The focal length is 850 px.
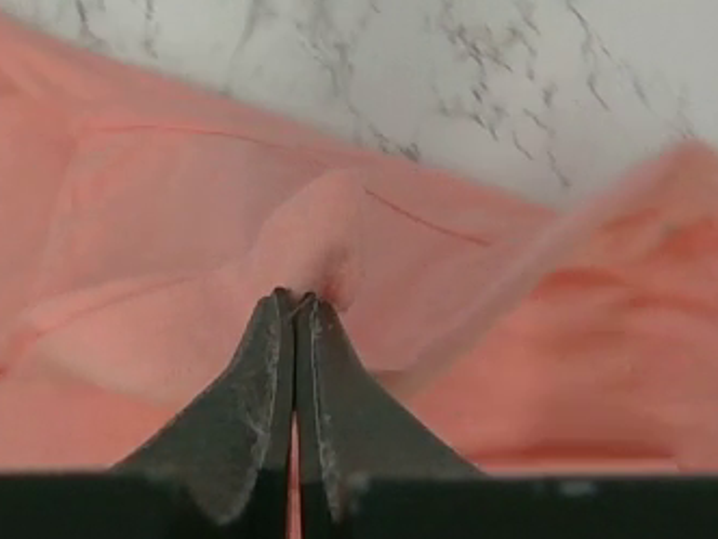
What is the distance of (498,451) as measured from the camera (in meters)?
0.28

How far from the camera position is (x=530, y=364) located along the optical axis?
278mm

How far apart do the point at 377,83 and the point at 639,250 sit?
0.11 m

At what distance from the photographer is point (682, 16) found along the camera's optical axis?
0.30 meters

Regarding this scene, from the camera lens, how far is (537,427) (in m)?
0.28

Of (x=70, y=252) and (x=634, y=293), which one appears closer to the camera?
(x=634, y=293)

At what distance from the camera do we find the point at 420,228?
29.2 centimetres

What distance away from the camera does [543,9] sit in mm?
310

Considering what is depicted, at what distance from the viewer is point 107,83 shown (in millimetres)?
315

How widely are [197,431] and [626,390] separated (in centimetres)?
21.1

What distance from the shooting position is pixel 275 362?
11.3cm

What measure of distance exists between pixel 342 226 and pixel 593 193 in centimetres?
14.7

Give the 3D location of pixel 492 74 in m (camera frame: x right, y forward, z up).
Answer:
(0.048, 0.307, 0.071)

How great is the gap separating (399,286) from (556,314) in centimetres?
5.2

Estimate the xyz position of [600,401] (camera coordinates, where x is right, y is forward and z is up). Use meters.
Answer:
(0.075, 0.274, -0.041)

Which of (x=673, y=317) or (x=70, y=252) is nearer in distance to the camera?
(x=673, y=317)

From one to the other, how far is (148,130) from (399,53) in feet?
0.32

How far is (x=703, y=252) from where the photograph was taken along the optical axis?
0.27 metres

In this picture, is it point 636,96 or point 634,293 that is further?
point 636,96

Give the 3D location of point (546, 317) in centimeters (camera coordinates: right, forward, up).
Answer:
(6.0, 27.9, -1.5)

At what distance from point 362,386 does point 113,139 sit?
9.23 inches
